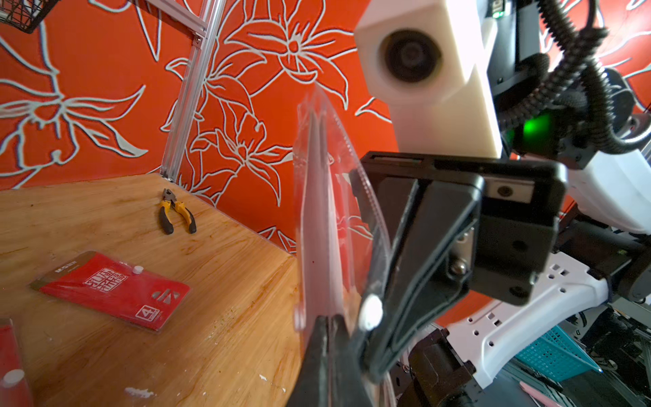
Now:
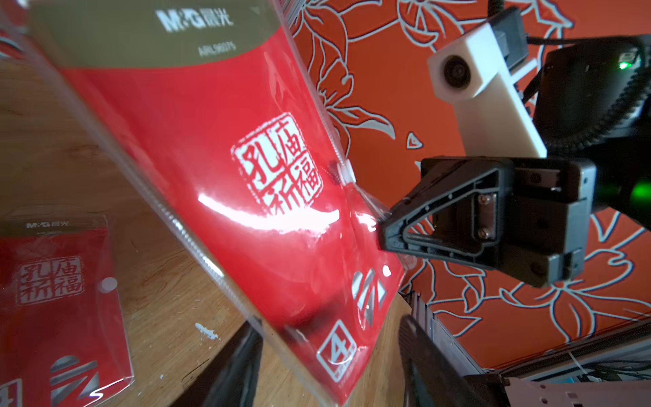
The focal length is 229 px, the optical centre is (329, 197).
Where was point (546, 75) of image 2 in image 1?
moved
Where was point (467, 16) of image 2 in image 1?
[332, 53]
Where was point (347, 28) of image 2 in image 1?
[246, 87]
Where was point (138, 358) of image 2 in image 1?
out of view
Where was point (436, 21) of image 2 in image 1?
[312, 62]
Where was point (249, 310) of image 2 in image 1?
moved
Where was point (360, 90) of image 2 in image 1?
[272, 131]
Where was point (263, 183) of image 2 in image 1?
moved
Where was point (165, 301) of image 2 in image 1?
[87, 377]
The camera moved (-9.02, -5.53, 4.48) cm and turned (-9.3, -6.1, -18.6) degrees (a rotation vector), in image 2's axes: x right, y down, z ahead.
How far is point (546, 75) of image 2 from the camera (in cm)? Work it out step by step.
Same point in image 1: it moved, so can't triangulate
Estimated depth ≈ 15.8 cm
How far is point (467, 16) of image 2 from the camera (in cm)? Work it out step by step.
Same point in image 1: (332, 53)
Lens distortion: small, but non-square pixels can throw off triangulation
Estimated depth ≈ 45.9 cm
